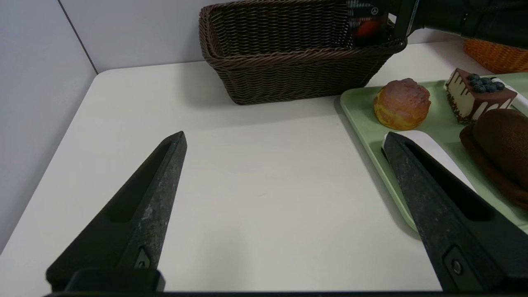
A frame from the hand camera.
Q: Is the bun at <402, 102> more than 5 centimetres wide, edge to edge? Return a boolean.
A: true
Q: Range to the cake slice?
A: 36.6 centimetres
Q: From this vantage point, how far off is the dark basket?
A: 38.2 centimetres
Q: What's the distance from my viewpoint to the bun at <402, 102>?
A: 35.6 centimetres
